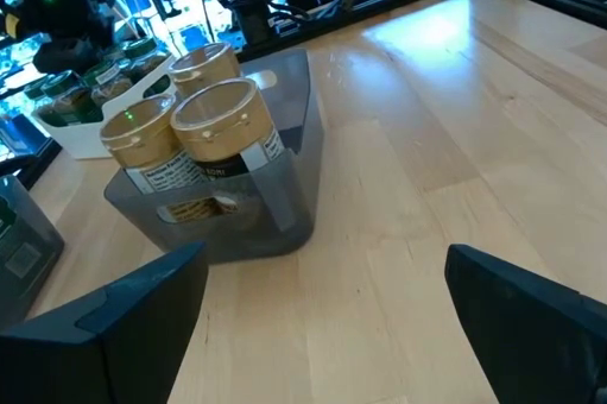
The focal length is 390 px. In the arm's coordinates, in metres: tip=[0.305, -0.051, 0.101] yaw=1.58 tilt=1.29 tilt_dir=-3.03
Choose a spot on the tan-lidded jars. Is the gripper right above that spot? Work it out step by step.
Tan-lidded jars: at (221, 118)
Where the gripper would land: below the image
Gap right in the image ≈ -0.052 m
Gap up in the image ≈ 0.119 m
Image right, in the arm's axes = (cos(yaw), sin(yaw)) = (cos(1.58), sin(1.58)) = (-0.009, 1.000)
Image up, in the arm's axes = (-sin(yaw), cos(yaw)) = (-1.000, -0.009)
Move = gap right × image right + gap up × image up = -0.052 × (-0.009, 1.000) + 0.119 × (-1.000, -0.009) = (-0.119, -0.053) m
Target = tip + move = (0.305, -0.051) + (-0.119, -0.053) = (0.186, -0.104) m
Length of the move = √((-0.119)² + (-0.053)²) = 0.130 m
Lined up (within 0.02 m)? 0.130 ≥ 0.02, so no
